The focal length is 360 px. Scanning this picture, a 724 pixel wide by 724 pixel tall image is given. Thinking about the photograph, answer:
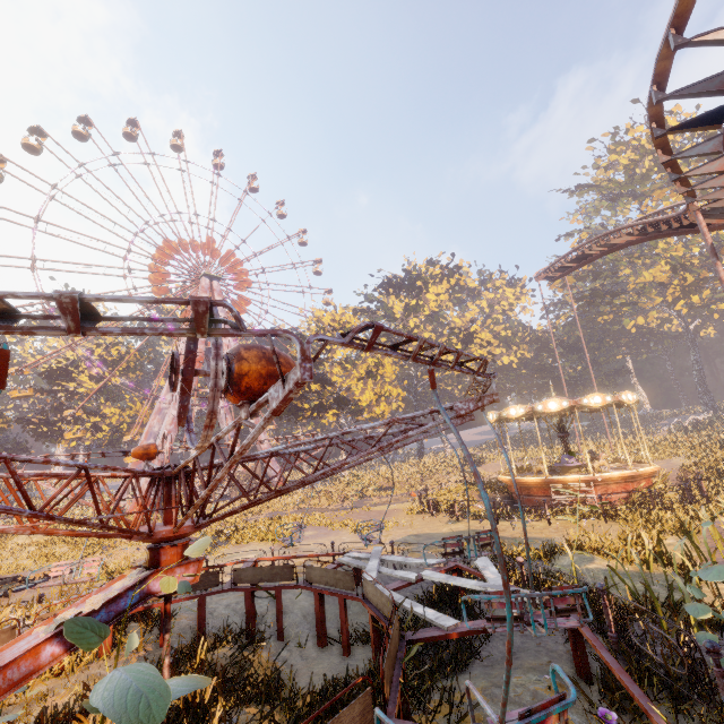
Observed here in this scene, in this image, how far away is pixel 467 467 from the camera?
128ft

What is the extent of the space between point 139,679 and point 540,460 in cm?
2028

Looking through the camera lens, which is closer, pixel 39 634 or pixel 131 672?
pixel 131 672

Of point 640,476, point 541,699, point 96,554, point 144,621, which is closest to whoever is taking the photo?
point 541,699

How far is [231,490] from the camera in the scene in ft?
132

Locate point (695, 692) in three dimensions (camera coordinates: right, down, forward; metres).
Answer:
(4.15, 4.12, 4.51)

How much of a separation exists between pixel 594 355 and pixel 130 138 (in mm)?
72205

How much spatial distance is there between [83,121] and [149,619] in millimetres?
54927

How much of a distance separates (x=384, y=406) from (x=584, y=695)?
33327 millimetres

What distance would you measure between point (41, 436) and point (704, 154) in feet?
199

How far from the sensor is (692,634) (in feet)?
19.2

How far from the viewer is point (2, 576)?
16.5 metres

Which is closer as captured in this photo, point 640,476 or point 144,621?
point 144,621

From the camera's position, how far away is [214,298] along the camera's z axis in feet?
147

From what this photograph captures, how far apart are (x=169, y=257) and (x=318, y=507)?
3421 cm

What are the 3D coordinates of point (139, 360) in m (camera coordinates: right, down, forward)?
(-29.90, -0.23, 48.69)

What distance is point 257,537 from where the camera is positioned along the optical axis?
1700 centimetres

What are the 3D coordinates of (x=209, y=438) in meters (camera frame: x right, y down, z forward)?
(-0.92, 0.46, 2.18)

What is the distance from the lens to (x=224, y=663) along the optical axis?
263 inches

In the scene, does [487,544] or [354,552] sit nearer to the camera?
[487,544]

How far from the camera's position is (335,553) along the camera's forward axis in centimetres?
1037

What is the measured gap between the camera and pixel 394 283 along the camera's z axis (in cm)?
5303

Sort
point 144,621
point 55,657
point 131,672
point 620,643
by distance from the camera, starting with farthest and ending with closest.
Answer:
point 144,621 > point 620,643 > point 55,657 > point 131,672
